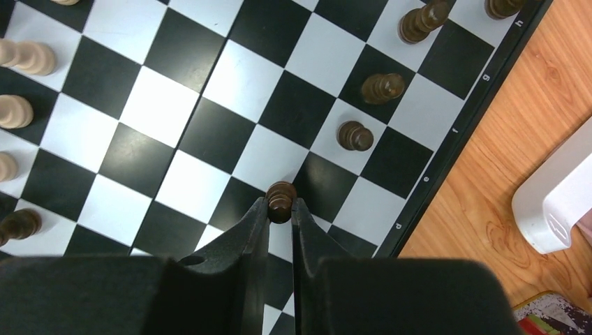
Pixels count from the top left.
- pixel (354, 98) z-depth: 159 millimetres
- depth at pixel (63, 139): 156 millimetres
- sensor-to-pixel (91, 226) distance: 165 millimetres
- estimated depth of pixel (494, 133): 185 millimetres
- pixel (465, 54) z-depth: 158 millimetres
